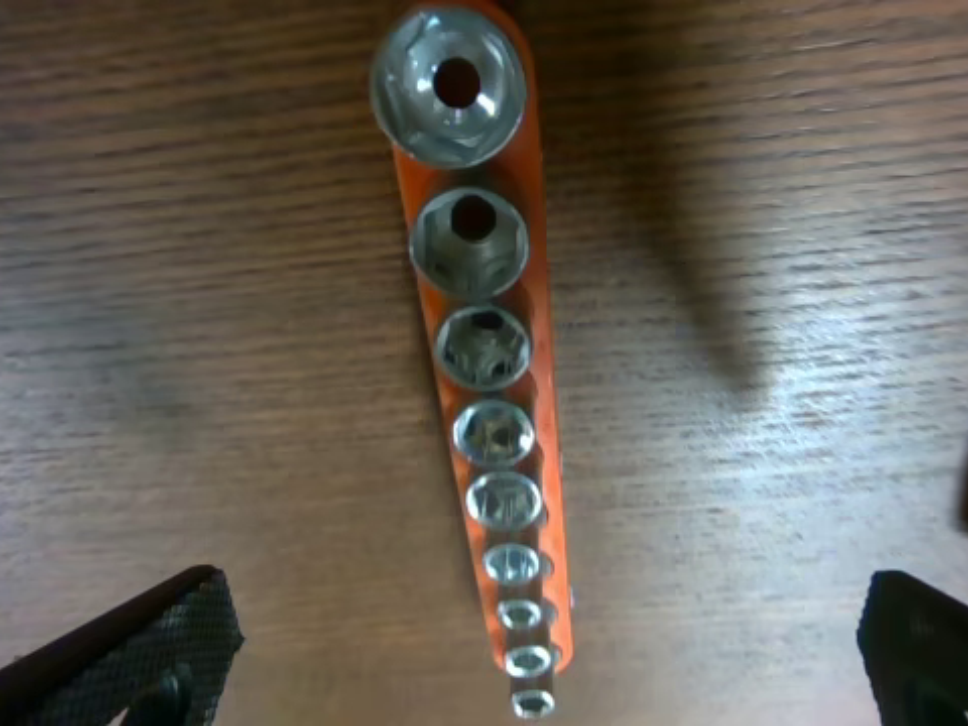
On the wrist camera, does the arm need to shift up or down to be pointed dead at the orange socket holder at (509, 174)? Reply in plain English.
For the jaws to point directly at the orange socket holder at (509, 174), the camera frame direction is up.
